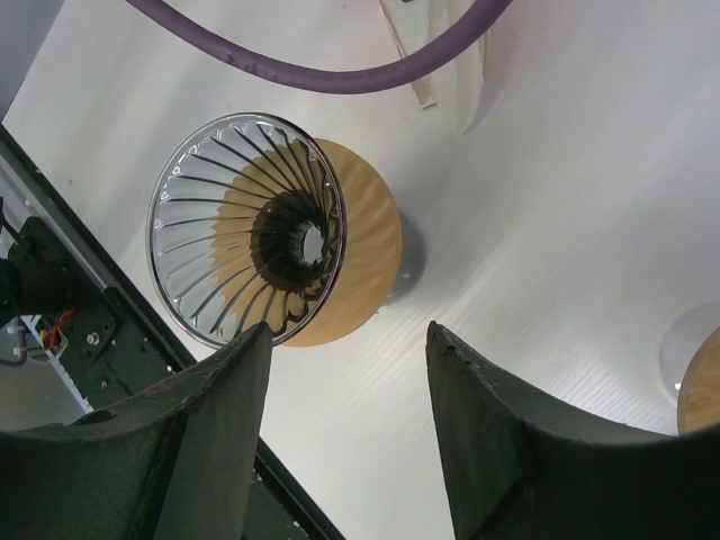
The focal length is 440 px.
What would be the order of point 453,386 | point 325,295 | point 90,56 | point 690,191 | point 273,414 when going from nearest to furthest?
point 453,386
point 325,295
point 690,191
point 273,414
point 90,56

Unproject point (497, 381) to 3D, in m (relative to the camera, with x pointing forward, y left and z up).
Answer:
(0.095, -0.030, -0.023)

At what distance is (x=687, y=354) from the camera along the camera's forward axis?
11.88 inches

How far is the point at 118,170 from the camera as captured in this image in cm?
49.9

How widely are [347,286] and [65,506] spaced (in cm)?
19.5

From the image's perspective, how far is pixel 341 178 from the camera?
243mm

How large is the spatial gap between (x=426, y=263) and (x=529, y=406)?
0.290 m

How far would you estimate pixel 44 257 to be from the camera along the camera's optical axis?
1.705ft

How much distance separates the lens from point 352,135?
393 millimetres

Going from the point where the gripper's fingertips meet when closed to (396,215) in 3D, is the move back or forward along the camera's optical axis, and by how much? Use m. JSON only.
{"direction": "forward", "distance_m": 0.090}

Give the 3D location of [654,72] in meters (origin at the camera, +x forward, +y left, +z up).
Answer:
(0.310, -0.209, 0.143)

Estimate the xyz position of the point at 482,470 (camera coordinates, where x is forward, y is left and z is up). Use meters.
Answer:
(0.086, -0.024, -0.039)

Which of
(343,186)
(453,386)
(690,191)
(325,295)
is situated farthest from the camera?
(690,191)

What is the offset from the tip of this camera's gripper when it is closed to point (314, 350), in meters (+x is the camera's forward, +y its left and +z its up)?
(0.256, 0.038, -0.050)

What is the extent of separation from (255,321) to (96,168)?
0.404 m

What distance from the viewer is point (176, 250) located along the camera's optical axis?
0.755ft

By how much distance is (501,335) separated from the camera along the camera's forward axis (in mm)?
347

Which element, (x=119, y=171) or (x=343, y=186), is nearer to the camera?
(x=343, y=186)

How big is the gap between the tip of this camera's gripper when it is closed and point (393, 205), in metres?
0.107

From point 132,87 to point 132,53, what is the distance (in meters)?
0.039

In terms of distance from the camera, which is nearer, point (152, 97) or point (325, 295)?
point (325, 295)

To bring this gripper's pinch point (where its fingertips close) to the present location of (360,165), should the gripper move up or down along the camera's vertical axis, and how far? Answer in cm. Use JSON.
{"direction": "up", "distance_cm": 7.8}

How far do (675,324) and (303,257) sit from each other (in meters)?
0.261

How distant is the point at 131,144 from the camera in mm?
492

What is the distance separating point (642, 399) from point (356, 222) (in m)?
0.247

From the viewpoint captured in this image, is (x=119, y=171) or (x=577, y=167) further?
(x=119, y=171)

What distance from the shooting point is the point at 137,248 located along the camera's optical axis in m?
0.486
